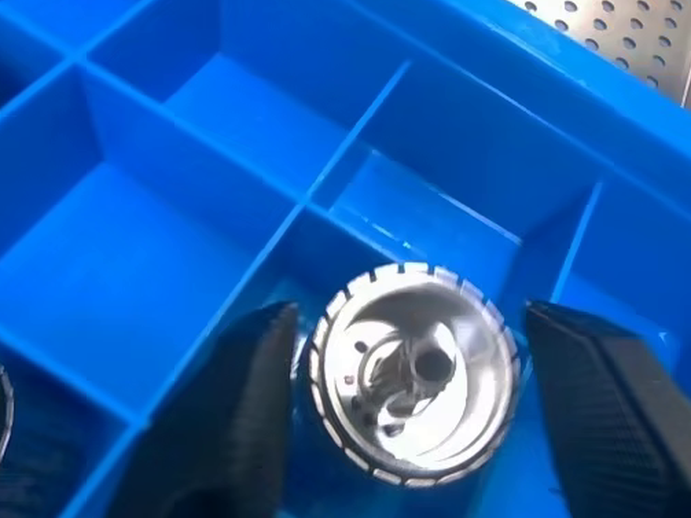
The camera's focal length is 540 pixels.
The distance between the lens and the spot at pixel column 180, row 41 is 0.16 metres.
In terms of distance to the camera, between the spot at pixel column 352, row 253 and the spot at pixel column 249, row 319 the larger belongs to the spot at pixel column 352, row 253.
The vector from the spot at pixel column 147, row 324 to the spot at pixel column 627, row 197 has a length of 0.13 metres.
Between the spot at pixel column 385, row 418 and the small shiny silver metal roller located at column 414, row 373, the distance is 0.01 metres.
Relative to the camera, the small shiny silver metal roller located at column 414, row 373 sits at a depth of 0.10 metres.
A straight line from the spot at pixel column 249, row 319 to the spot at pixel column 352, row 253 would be 0.04 metres long.
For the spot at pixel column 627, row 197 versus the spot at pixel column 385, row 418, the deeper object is the spot at pixel column 627, row 197.
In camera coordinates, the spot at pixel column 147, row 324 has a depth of 0.15 metres.
